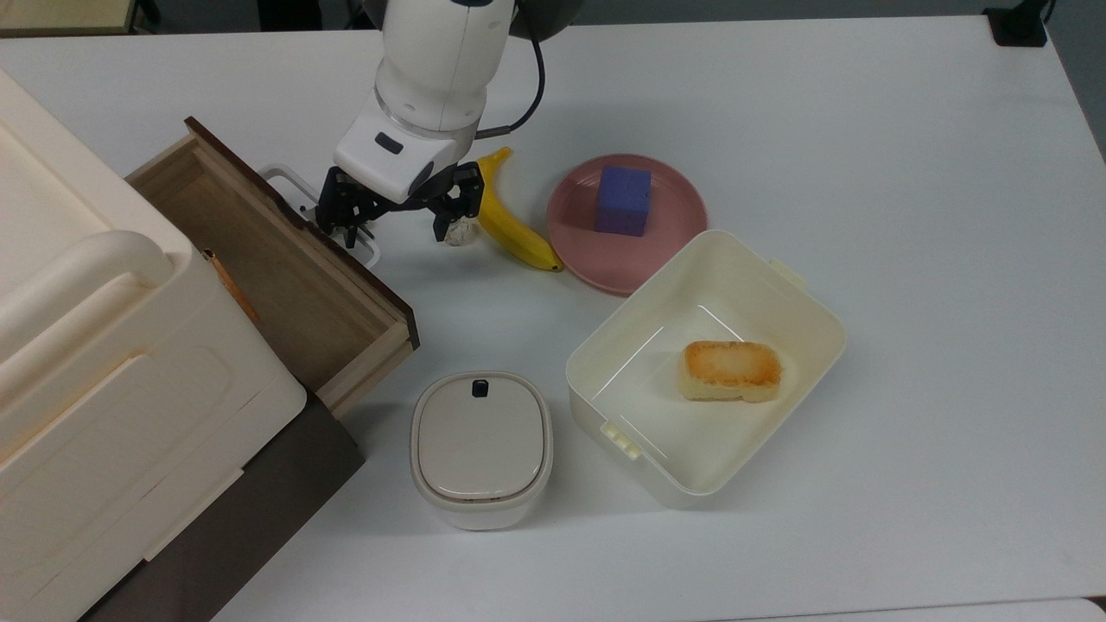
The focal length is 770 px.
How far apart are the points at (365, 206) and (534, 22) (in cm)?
23.1
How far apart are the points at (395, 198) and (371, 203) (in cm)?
14.6
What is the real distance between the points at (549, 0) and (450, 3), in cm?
13.2
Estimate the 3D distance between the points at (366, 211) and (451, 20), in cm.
25.7
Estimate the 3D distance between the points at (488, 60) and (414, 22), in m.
0.058
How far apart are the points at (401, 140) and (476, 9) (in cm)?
13.0
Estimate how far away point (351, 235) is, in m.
0.749
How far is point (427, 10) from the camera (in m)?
0.503
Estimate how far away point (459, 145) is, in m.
0.620
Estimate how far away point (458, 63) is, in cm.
53.3
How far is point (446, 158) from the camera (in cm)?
61.8
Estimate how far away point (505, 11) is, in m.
0.518
